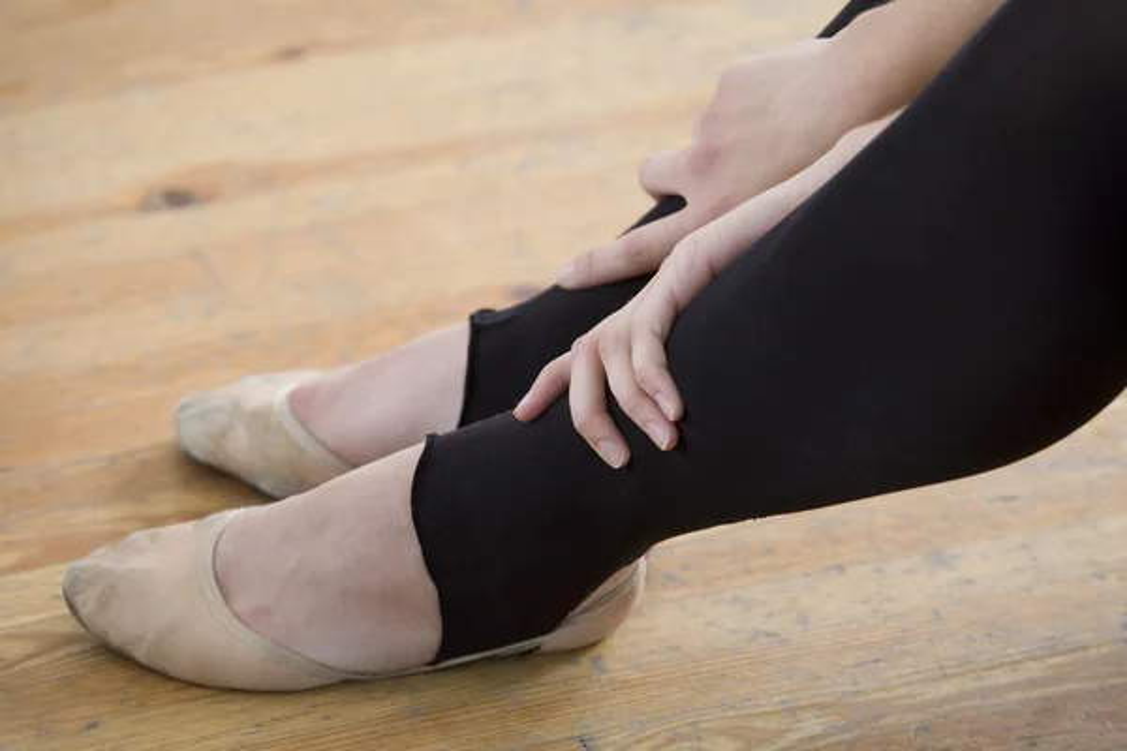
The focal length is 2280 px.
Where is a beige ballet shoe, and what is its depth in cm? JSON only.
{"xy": [220, 646], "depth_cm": 93.5}
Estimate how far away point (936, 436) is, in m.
0.782
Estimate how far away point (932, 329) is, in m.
0.763
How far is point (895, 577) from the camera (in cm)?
101.1
